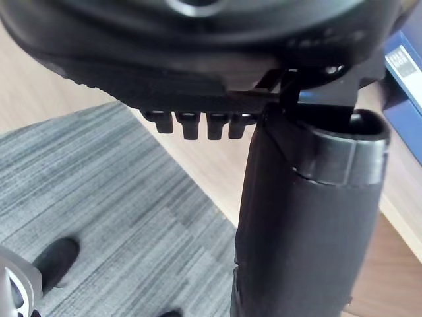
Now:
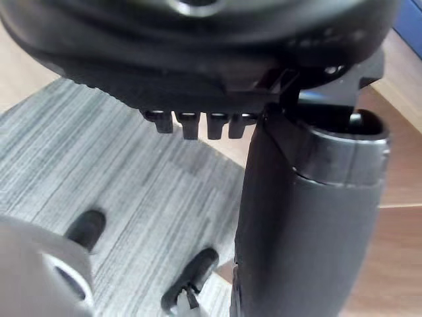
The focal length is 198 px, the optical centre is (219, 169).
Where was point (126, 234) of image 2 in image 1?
[96, 276]
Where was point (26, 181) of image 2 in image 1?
[21, 194]
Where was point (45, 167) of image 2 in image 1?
[44, 185]
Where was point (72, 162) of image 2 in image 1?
[72, 186]
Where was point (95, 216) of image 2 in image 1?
[70, 248]
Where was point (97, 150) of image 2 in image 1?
[100, 180]
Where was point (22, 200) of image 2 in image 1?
[9, 213]
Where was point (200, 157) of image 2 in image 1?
[199, 210]
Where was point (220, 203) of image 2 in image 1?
[205, 265]
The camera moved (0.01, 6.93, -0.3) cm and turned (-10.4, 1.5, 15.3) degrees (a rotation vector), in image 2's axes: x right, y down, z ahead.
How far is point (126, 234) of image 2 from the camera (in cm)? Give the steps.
Same point in image 1: (96, 276)
Lens distortion: small
With the camera's turn undone = (96, 276) rotated by (10.4, -1.5, -15.3) degrees = (126, 261)
Parallax in y = 261 - 234 = 27 px
Pixels from centre = 261 - 169 = 92 px
Depth = (focal length * move down - pixels from centre * move ahead) / parallax = (198 * 6.93 - 92 * (-0.3)) / 27 = (1372.14 - (-27.6)) / 27 = 1399.74 / 27 = 51.8 cm
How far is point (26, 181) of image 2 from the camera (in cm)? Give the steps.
Same point in image 1: (21, 194)
Lens distortion: small
With the camera's turn undone = (21, 194) rotated by (10.4, -1.5, -15.3) degrees = (26, 210)
Parallax in y = 210 - 181 = 29 px
Pixels from centre = 210 - 169 = 41 px
Depth = (focal length * move down - pixels from centre * move ahead) / parallax = (198 * 6.93 - 41 * (-0.3)) / 29 = (1372.14 - (-12.3)) / 29 = 1384.44 / 29 = 47.7 cm
